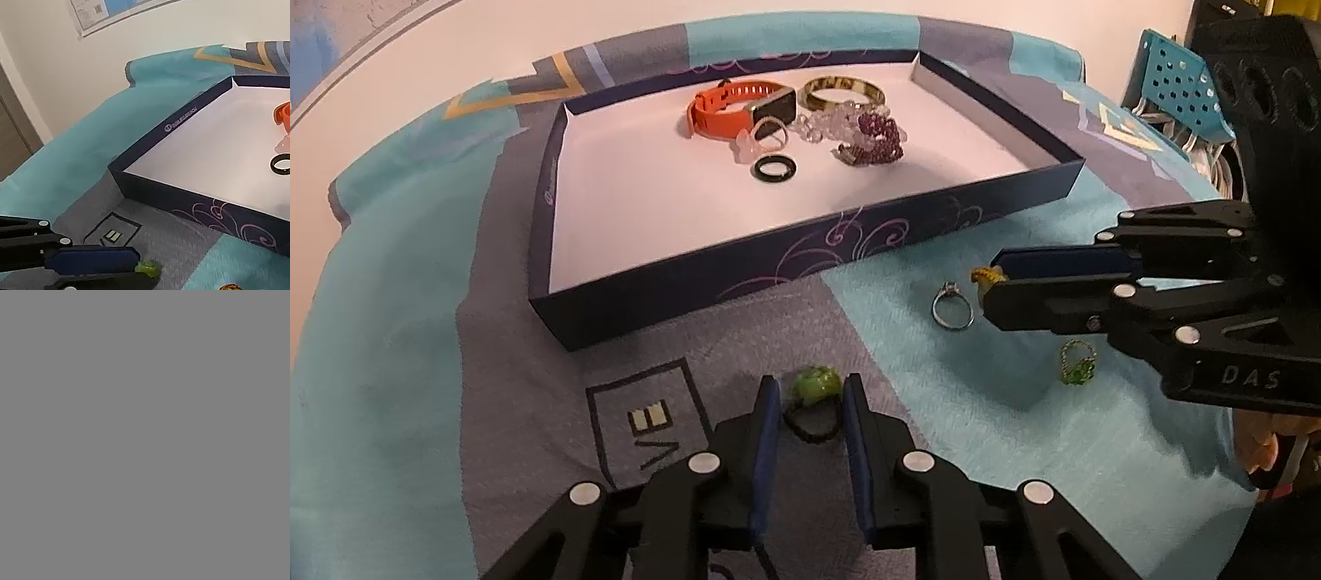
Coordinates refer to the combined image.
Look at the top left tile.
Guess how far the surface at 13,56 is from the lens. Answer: About 126.2 cm from the camera.
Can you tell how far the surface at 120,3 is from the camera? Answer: 57.5 cm from the camera.
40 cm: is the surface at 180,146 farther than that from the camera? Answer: no
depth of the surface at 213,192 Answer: 20.9 cm or so.
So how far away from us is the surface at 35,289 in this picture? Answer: Somewhere near 20.8 cm.
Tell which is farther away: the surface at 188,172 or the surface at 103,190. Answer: The surface at 103,190 sits farther back.
